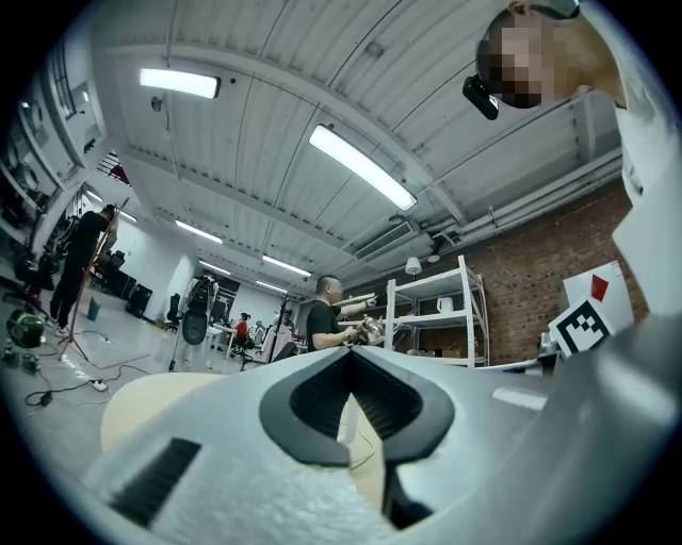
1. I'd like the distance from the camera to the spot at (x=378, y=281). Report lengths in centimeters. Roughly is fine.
About 343 cm.
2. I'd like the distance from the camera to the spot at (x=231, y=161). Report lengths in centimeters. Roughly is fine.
About 170 cm.
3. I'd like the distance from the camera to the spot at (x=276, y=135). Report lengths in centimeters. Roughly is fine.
About 141 cm.
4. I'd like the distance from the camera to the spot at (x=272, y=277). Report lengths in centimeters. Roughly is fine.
About 486 cm.
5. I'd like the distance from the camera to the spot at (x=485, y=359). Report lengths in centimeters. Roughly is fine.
About 123 cm.
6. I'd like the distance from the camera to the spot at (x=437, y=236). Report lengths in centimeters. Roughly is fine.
About 202 cm.
